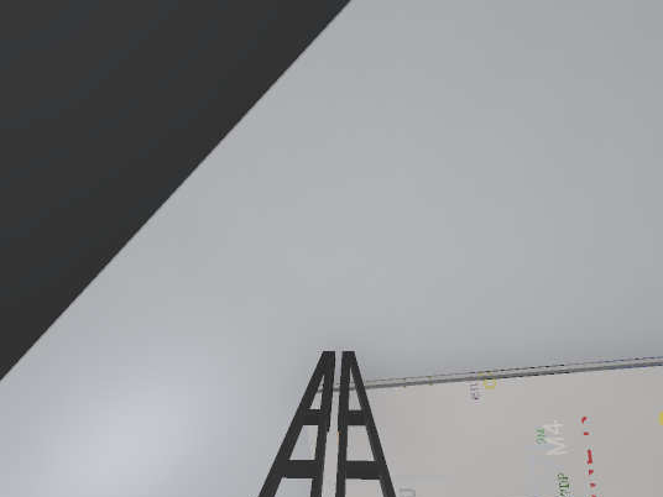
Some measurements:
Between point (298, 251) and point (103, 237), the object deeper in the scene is point (103, 237).
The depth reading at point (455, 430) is 134 mm.
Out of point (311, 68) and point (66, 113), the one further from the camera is point (66, 113).
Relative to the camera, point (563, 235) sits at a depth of 135 mm.
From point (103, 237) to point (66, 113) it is 166 mm.
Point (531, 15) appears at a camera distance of 138 mm.
